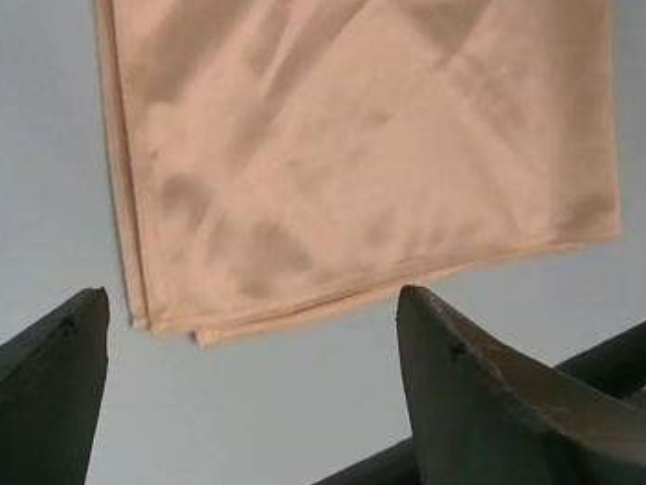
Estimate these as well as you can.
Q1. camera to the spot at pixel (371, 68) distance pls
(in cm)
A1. 30.5

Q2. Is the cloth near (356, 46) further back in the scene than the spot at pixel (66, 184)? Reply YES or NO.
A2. YES

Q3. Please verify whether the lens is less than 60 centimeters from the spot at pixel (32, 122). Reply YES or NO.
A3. YES

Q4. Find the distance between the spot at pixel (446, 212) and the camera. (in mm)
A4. 346

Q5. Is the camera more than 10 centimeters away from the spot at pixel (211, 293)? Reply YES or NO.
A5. YES

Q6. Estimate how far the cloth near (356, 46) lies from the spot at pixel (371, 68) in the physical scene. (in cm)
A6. 1.2

